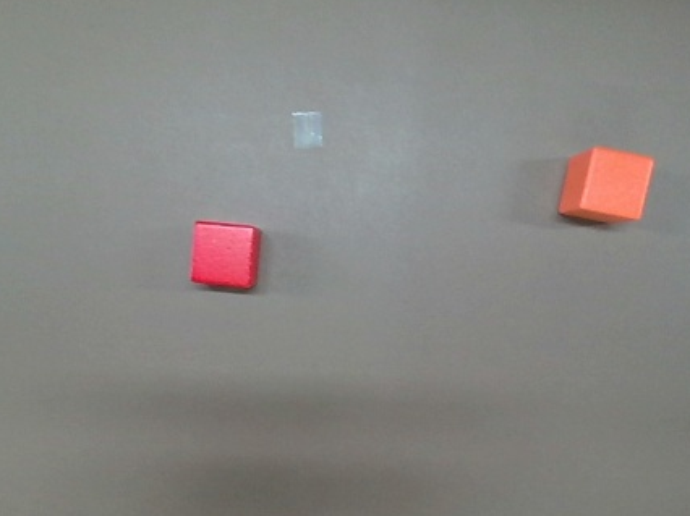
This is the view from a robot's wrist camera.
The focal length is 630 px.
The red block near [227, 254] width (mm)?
54
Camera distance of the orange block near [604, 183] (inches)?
19.1
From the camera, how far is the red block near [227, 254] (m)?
0.502
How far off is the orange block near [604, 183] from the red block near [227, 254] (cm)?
30.0
